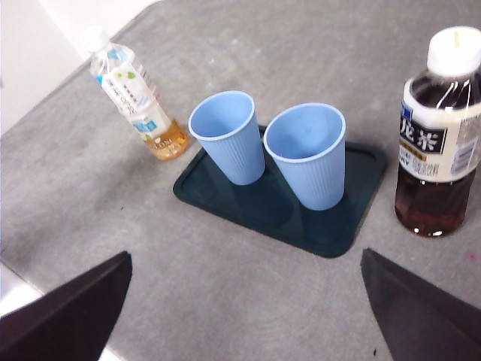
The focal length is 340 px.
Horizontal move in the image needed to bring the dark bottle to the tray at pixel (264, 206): left.
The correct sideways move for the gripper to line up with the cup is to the right.
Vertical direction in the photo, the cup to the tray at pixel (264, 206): down.
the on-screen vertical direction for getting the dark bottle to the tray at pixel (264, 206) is down
